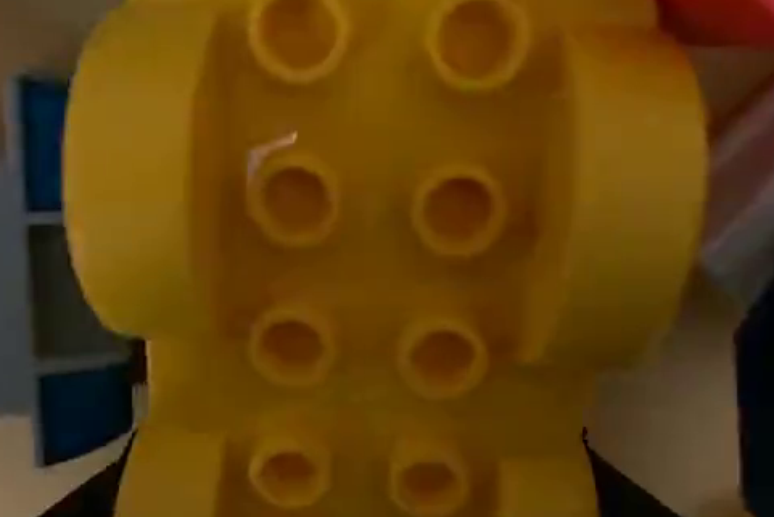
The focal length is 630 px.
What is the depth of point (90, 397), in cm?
8.5
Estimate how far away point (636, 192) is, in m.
0.054
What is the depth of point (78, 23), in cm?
8.2
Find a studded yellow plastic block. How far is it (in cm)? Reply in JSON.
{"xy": [370, 261], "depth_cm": 6.7}
